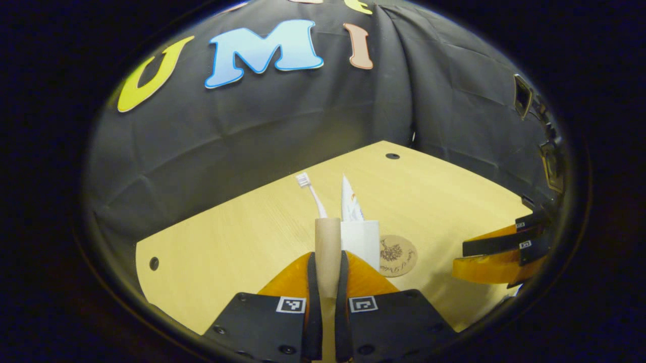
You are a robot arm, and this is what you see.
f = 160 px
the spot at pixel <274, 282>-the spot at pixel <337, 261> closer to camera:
The spot at pixel <274, 282>.
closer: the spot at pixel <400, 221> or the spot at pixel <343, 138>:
The spot at pixel <400, 221>.
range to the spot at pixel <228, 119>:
17.4 inches.
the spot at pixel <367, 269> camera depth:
3.8 inches.
